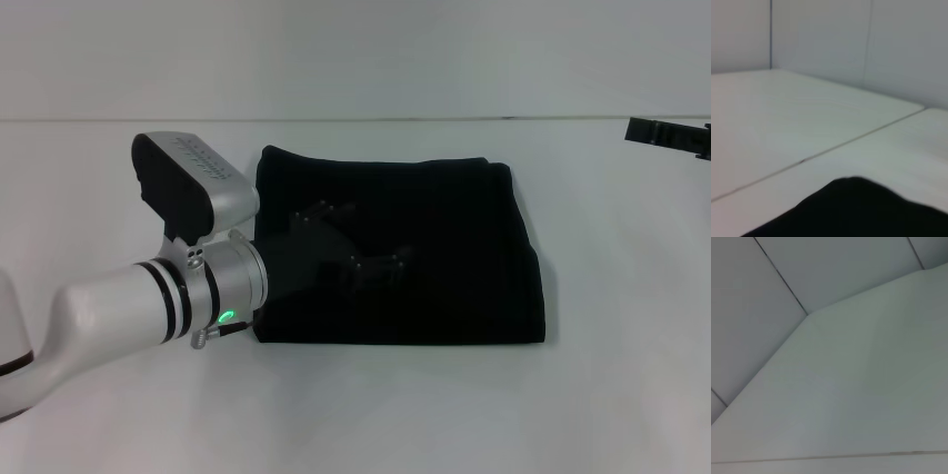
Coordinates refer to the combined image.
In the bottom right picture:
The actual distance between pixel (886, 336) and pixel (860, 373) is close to 11 cm.
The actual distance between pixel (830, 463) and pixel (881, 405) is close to 11 cm.
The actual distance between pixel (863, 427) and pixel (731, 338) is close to 58 cm.
